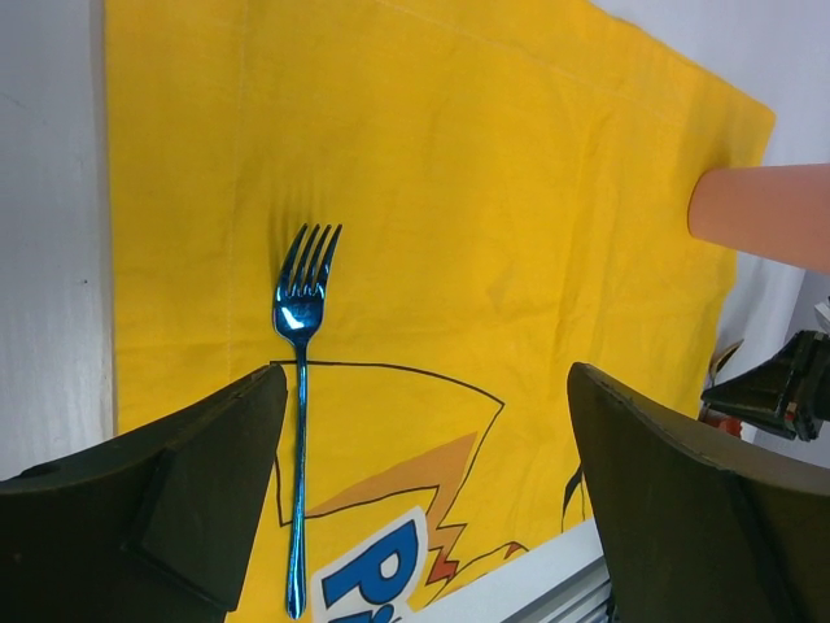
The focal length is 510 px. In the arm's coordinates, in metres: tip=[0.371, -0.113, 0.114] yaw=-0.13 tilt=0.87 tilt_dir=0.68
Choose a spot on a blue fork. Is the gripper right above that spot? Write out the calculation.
Blue fork: at (301, 286)
Going straight down, the gripper lands at: (291, 311)
Offset right in the image ≈ 0.006 m
Offset up in the image ≈ 0.011 m
Image right, in the arm's axes = (cos(yaw), sin(yaw)) = (cos(-0.13), sin(-0.13)) = (0.992, -0.130)
Image up, in the arm's axes = (-sin(yaw), cos(yaw)) = (0.130, 0.992)
Move = offset right · image right + offset up · image up = 0.006 · (0.992, -0.130) + 0.011 · (0.130, 0.992) = (0.007, 0.010) m
New position = tip + move = (0.371, -0.113) + (0.007, 0.010) = (0.378, -0.103) m
Distance to move = √(0.007² + 0.010²) = 0.012 m
Lined up (within 0.02 m)? 0.012 < 0.02, so yes
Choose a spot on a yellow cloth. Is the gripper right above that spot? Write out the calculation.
Yellow cloth: at (506, 155)
Going straight down, the gripper lands at: (291, 311)
Offset right in the image ≈ 0.129 m
Offset up in the image ≈ 0.065 m
Image right, in the arm's axes = (cos(yaw), sin(yaw)) = (cos(-0.13), sin(-0.13)) = (0.992, -0.130)
Image up, in the arm's axes = (-sin(yaw), cos(yaw)) = (0.130, 0.992)
Move = offset right · image right + offset up · image up = 0.129 · (0.992, -0.130) + 0.065 · (0.130, 0.992) = (0.136, 0.048) m
New position = tip + move = (0.371, -0.113) + (0.136, 0.048) = (0.507, -0.065) m
Distance to move = √(0.136² + 0.048²) = 0.144 m
Lined up (within 0.02 m)? 0.144 ≥ 0.02, so no
